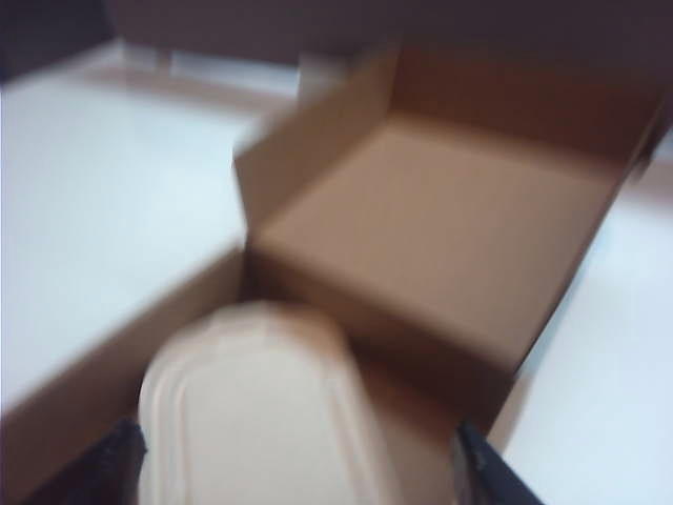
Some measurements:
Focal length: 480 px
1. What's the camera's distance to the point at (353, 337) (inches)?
13 in or so.
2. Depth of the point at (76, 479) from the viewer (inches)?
Its depth is about 3 in.
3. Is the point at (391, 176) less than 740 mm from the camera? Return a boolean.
true
